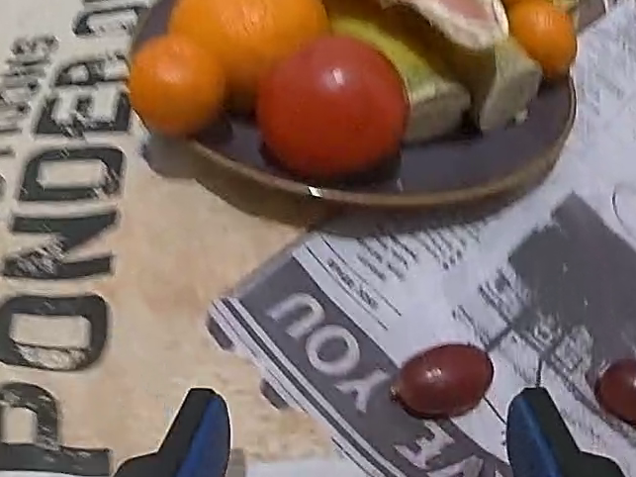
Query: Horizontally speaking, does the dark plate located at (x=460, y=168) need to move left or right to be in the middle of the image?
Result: left
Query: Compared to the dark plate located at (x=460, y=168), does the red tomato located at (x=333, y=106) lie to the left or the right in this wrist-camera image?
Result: left
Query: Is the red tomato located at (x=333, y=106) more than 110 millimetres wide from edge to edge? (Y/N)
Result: N
